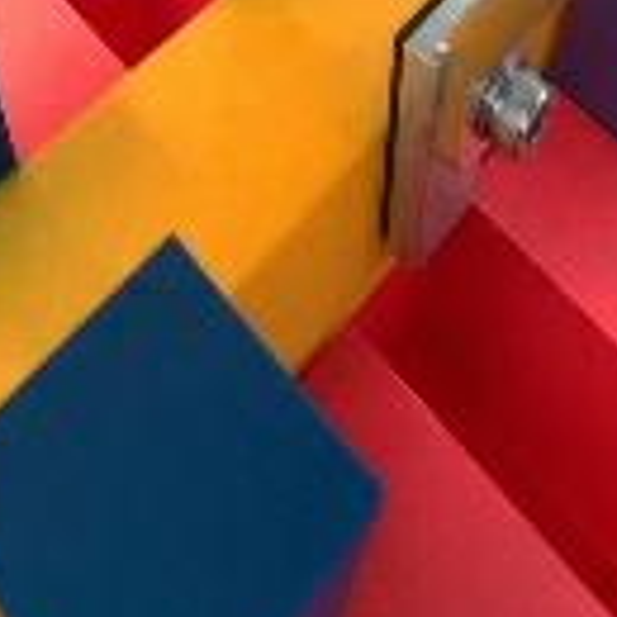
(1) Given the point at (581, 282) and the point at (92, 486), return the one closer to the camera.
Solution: the point at (92, 486)
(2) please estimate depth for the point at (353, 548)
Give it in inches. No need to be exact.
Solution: The camera is 3 inches from the point at (353, 548).
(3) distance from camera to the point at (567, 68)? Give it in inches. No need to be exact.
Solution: Roughly 6 inches.
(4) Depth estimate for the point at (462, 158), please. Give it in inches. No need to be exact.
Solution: Close to 5 inches.
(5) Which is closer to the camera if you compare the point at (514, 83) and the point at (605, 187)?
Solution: The nearer one is the point at (514, 83).
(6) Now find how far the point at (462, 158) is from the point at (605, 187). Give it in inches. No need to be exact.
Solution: It comes to 2 inches.
